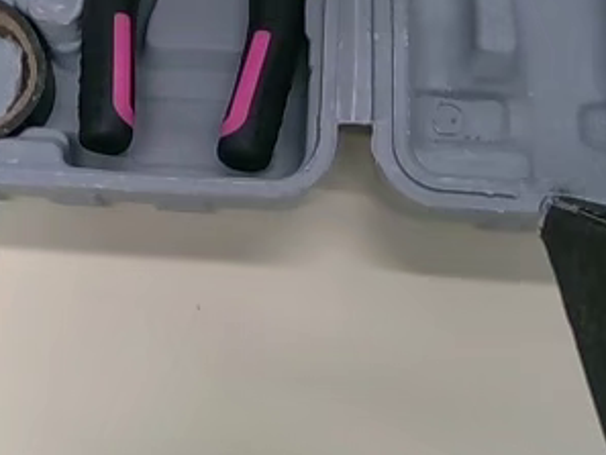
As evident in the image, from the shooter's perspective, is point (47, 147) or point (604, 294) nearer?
point (604, 294)

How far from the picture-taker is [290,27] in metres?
0.184

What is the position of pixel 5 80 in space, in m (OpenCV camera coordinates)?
(-0.072, -0.035, 0.185)

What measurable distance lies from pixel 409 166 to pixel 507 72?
4.0 centimetres

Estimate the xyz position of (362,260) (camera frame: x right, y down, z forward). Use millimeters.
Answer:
(13, 7, 186)

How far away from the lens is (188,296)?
18.2 cm

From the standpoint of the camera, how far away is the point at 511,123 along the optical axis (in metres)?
0.190

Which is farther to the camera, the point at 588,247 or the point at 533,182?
the point at 533,182

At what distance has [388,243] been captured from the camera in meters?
0.187

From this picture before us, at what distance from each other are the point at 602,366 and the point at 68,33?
144 mm

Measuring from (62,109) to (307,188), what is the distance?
0.065 meters

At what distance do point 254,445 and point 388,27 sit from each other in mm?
98

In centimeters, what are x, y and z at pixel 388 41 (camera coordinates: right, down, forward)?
(2.0, -4.3, 18.5)

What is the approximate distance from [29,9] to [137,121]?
39 mm

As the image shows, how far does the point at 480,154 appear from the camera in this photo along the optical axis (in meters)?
0.185

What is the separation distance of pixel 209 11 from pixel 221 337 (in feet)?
0.258

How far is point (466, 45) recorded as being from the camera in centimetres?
19.4

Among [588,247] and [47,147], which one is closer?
[588,247]

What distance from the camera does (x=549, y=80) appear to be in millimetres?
194

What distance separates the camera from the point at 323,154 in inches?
6.84

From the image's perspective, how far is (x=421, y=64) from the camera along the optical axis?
0.630 ft
